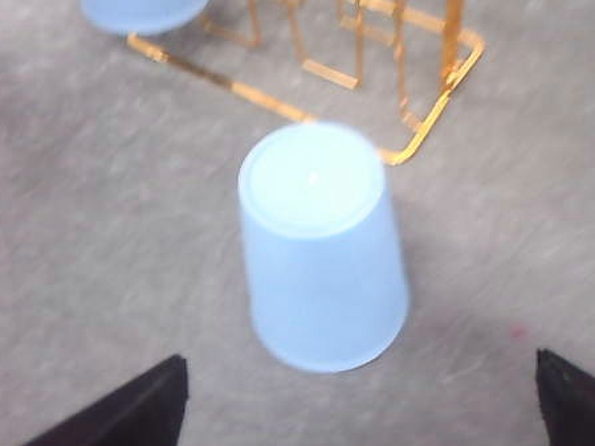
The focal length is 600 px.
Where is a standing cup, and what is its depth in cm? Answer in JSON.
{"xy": [318, 246], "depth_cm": 22.1}
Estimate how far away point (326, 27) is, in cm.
43.3
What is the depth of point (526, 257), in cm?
32.9
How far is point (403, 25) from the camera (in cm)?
43.4
